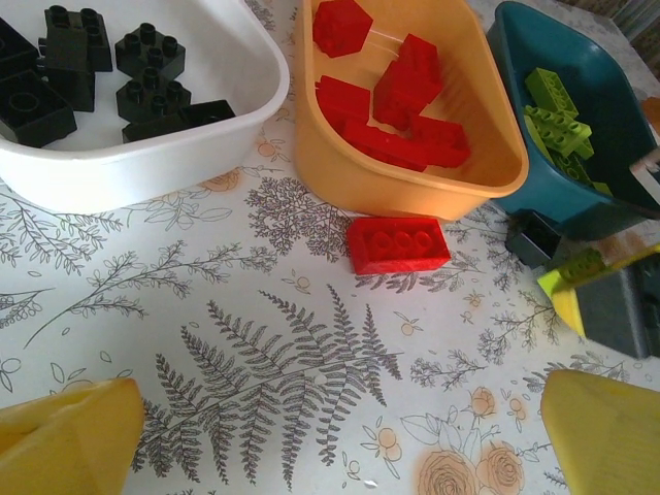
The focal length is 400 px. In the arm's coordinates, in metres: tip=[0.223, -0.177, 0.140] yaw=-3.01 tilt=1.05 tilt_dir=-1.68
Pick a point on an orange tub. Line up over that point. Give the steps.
Orange tub: pixel (342, 175)
Where the gripper would land: (242, 446)
Error right in the image ≈ 0.036 m
Error up in the image ≈ 0.143 m
Image right, in the arm's axes = (cos(yaw), sin(yaw)) = (cos(-3.01), sin(-3.01)) = (-0.991, -0.131)
Image up, in the arm's axes = (-sin(yaw), cos(yaw)) = (0.131, -0.991)
Move = error right × image right + error up × image up = 0.036 × (-0.991, -0.131) + 0.143 × (0.131, -0.991) = (-0.017, -0.146) m
Goal = tip + move = (0.223, -0.177) + (-0.017, -0.146) = (0.206, -0.323) m
Distance to move = √((-0.017)² + (-0.146)²) = 0.147 m
Lined up already (within 0.02 m)? 0.147 ≥ 0.02, so no
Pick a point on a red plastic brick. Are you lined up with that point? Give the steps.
Red plastic brick: pixel (384, 244)
Where the gripper would land: (242, 446)
Error right in the image ≈ 0.074 m
Error up in the image ≈ 0.116 m
Image right, in the arm's axes = (cos(yaw), sin(yaw)) = (cos(-3.01), sin(-3.01)) = (-0.991, -0.131)
Image up, in the arm's axes = (-sin(yaw), cos(yaw)) = (0.131, -0.991)
Move = error right × image right + error up × image up = 0.074 × (-0.991, -0.131) + 0.116 × (0.131, -0.991) = (-0.058, -0.125) m
Goal = tip + move = (0.223, -0.177) + (-0.058, -0.125) = (0.165, -0.302) m
Distance to move = √((-0.058)² + (-0.125)²) = 0.138 m
Lined up (within 0.02 m)? 0.138 ≥ 0.02, so no
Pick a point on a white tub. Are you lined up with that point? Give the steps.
White tub: pixel (86, 172)
Where the gripper would land: (242, 446)
Error right in the image ≈ -0.088 m
Error up in the image ≈ 0.098 m
Image right, in the arm's axes = (cos(yaw), sin(yaw)) = (cos(-3.01), sin(-3.01)) = (-0.991, -0.131)
Image up, in the arm's axes = (-sin(yaw), cos(yaw)) = (0.131, -0.991)
Move = error right × image right + error up × image up = -0.088 × (-0.991, -0.131) + 0.098 × (0.131, -0.991) = (0.100, -0.086) m
Goal = tip + move = (0.223, -0.177) + (0.100, -0.086) = (0.323, -0.263) m
Distance to move = √(0.100² + (-0.086)²) = 0.132 m
Lined up (within 0.02 m)? 0.132 ≥ 0.02, so no
